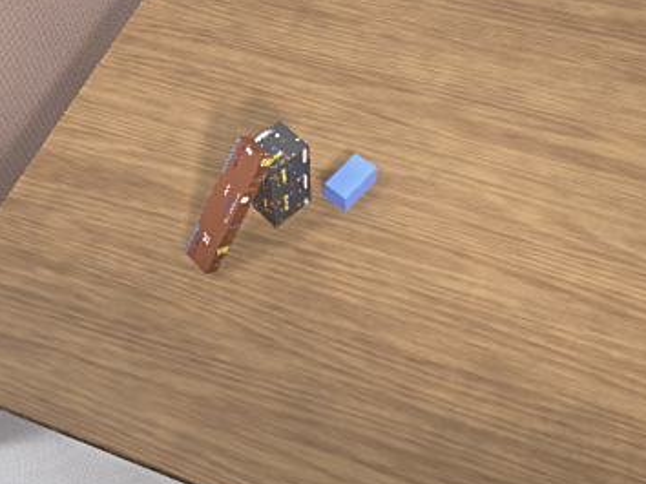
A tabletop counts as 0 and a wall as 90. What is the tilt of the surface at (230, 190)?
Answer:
52°.
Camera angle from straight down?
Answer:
29°.
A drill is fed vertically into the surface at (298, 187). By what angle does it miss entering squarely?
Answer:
90°.
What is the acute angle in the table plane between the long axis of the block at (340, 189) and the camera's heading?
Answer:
41°.
